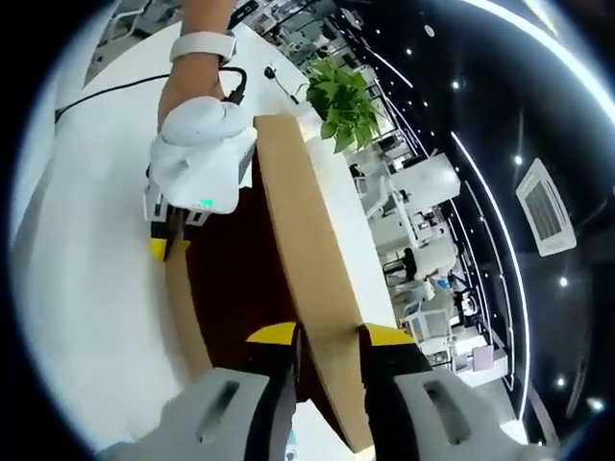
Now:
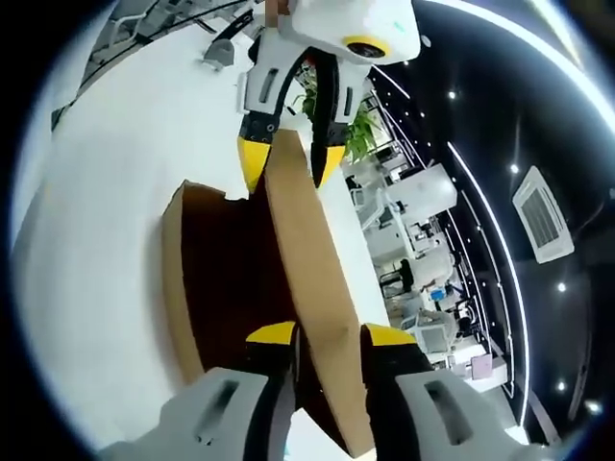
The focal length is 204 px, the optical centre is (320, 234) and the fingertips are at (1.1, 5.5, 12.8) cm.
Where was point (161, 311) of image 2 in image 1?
[167, 303]
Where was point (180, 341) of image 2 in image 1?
[186, 332]
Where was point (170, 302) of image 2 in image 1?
[175, 297]
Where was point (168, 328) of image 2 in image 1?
[173, 321]
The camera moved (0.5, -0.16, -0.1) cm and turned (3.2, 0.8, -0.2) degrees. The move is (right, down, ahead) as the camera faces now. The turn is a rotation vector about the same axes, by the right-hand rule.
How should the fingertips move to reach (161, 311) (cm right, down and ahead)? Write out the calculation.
Match in image 1: (167, 303)
Lens distortion: too large to triangulate
Depth ≈ 18.4 cm
Right of the camera ≈ -20.1 cm
Down from the camera ≈ 9.7 cm
From the fingertips = (right, down, depth) − fingertips = (-20.1, 9.7, 18.4) − (1.1, 5.5, 12.8) = (-21.2, 4.2, 5.6) cm
Is that point where the fingertips would close? no
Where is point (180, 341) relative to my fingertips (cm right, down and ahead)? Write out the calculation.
Match in image 1: (186, 332)
Lens distortion: too large to triangulate
Depth ≈ 16.3 cm
Right of the camera ≈ -15.7 cm
Down from the camera ≈ 12.0 cm
From the fingertips = (right, down, depth) − fingertips = (-15.7, 12.0, 16.3) − (1.1, 5.5, 12.8) = (-16.8, 6.5, 3.5) cm
Is that point where the fingertips would close? no
